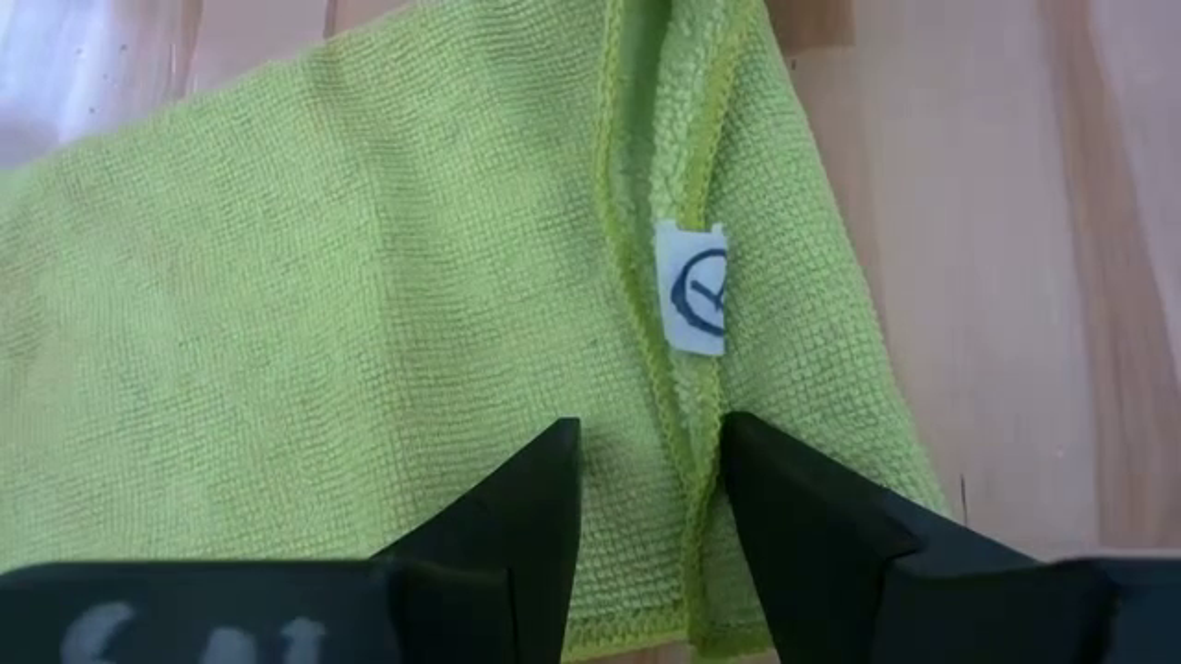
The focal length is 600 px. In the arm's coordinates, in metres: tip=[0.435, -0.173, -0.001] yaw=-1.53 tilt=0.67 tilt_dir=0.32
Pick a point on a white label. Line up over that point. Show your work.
White label: at (696, 292)
Spot straight below the gripper: (651, 442)
Error right in the image ≈ 0.011 m
Error up in the image ≈ 0.024 m
Image right, in the arm's axes = (cos(yaw), sin(yaw)) = (cos(-1.53), sin(-1.53)) = (0.041, -0.999)
Image up, in the arm's axes = (-sin(yaw), cos(yaw)) = (0.999, 0.041)
Move = error right × image right + error up × image up = 0.011 × (0.041, -0.999) + 0.024 × (0.999, 0.041) = (0.024, -0.010) m
Goal = tip + move = (0.435, -0.173) + (0.024, -0.010) = (0.459, -0.183) m
Distance to move = √(0.024² + (-0.010)²) = 0.026 m
Lined up before moving (within 0.02 m)? 0.026 ≥ 0.02, so no
